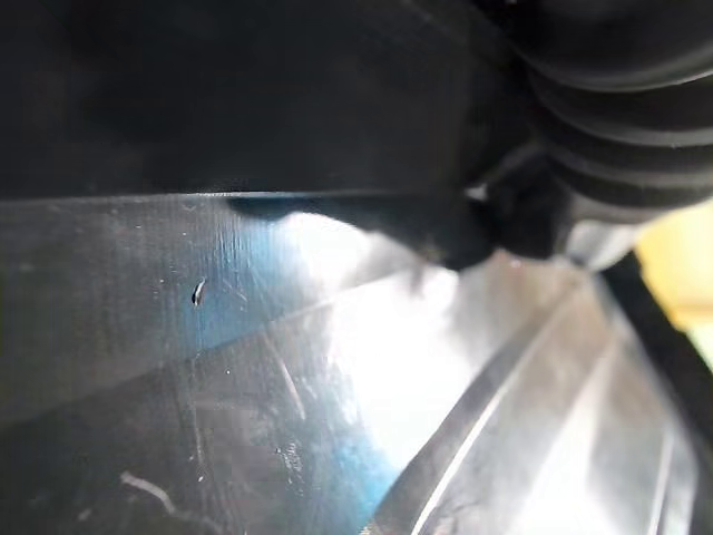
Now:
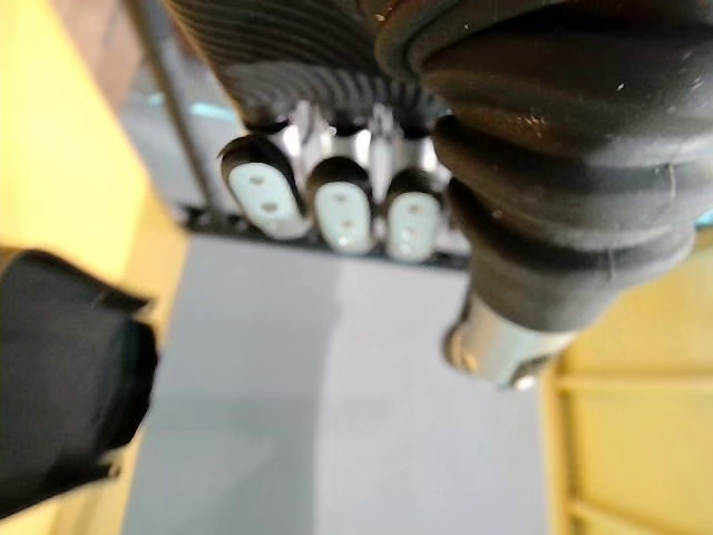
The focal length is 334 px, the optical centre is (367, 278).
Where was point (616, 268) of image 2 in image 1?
moved
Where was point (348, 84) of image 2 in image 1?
moved
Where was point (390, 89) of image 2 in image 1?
moved
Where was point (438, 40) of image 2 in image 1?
on the gripper
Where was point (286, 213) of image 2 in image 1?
moved
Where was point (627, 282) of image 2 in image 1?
moved
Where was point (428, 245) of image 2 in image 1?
moved
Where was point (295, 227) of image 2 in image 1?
moved
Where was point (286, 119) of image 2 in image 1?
moved
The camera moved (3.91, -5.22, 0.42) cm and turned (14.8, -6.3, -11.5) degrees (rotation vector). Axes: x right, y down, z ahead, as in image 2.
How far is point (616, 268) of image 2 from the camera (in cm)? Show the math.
Same point in image 1: it moved, so can't triangulate
Estimated depth ≈ 6.7 cm
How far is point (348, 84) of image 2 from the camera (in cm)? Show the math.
Same point in image 1: it moved, so can't triangulate
Estimated depth ≈ 8.1 cm
